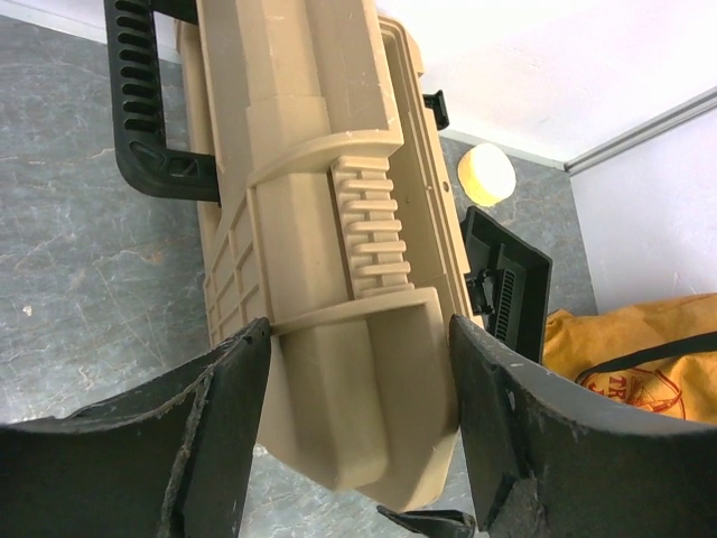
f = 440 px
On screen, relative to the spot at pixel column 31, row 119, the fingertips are lower.
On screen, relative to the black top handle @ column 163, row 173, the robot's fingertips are lower.
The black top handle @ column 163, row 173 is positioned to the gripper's left.
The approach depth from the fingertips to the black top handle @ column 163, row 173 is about 9.8 centimetres.
